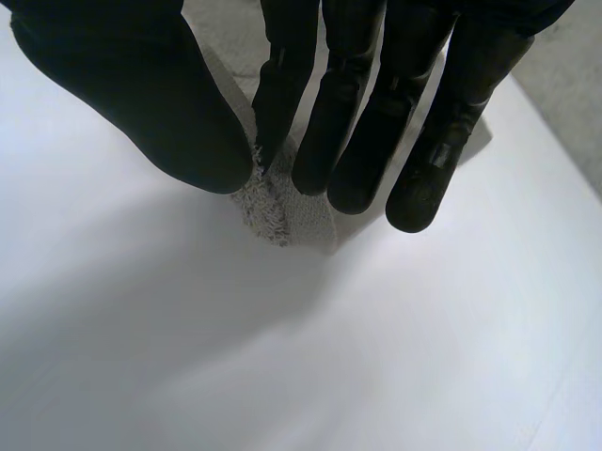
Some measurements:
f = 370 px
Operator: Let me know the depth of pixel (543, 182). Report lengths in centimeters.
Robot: Roughly 50.6 centimeters.
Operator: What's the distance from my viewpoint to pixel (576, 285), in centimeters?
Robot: I'd say 45.4 centimeters.
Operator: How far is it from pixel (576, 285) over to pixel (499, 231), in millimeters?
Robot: approx 130 millimeters
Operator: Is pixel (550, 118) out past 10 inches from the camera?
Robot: Yes
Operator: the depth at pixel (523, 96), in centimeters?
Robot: It's 57.3 centimeters away.
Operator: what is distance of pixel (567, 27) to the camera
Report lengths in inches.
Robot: Depth: 20.5 inches.
